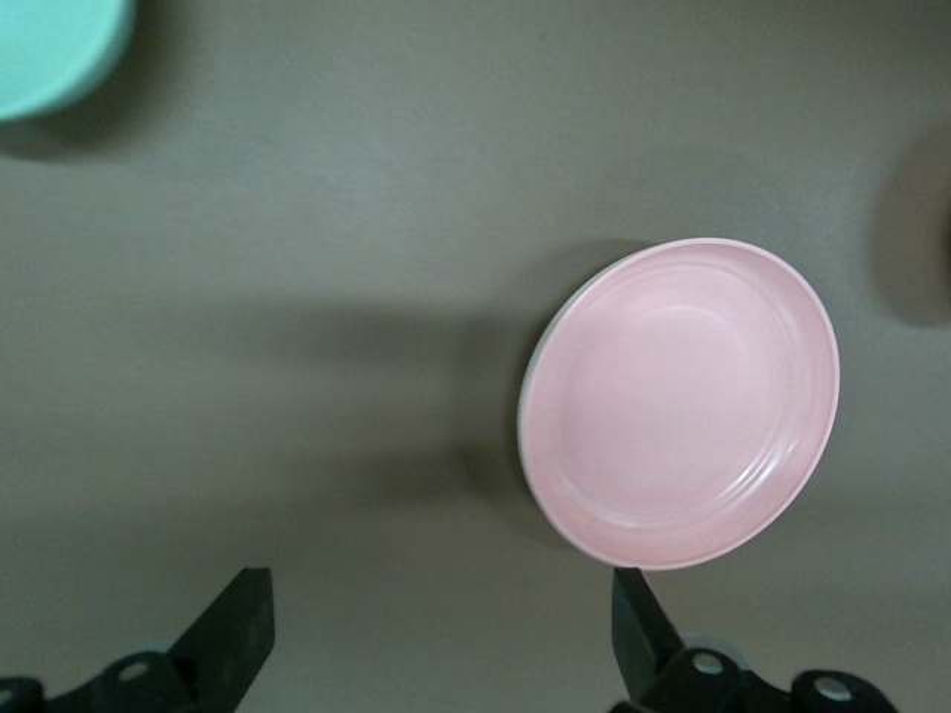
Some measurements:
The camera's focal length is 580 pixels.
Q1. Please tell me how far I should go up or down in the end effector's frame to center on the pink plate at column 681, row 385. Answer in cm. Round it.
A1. 3 cm up

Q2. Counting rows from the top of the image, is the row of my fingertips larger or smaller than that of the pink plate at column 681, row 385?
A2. larger

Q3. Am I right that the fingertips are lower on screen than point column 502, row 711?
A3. no

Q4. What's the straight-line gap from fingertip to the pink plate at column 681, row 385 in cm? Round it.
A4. 23 cm

